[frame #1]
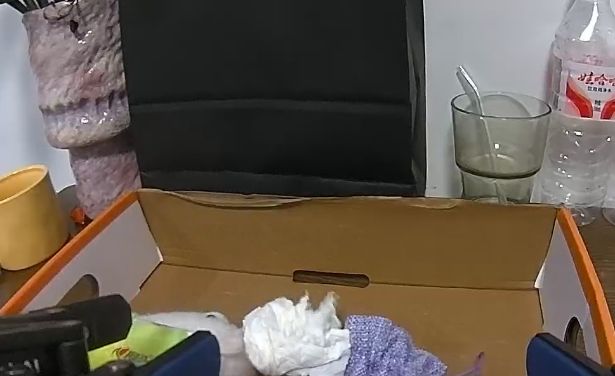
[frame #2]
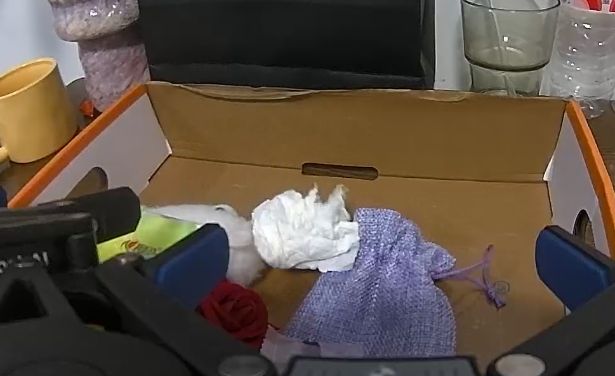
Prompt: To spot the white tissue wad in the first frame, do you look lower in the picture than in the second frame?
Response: yes

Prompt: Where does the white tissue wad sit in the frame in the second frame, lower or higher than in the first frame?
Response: higher

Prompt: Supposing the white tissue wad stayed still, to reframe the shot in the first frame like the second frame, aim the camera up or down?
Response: down

